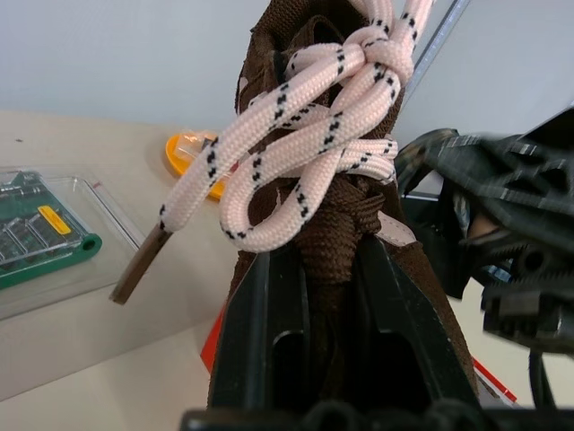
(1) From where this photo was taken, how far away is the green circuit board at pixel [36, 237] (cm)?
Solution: Approx. 28.9 centimeters.
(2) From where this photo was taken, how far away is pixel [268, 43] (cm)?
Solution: Approx. 10.2 centimeters.
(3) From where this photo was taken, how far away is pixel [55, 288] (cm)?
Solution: Approx. 28.4 centimeters.
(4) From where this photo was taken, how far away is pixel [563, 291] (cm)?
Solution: Approx. 10.0 centimeters.
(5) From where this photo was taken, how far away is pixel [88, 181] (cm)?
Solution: Approx. 40.2 centimeters.
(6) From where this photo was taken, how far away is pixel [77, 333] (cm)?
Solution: Approx. 26.8 centimeters.
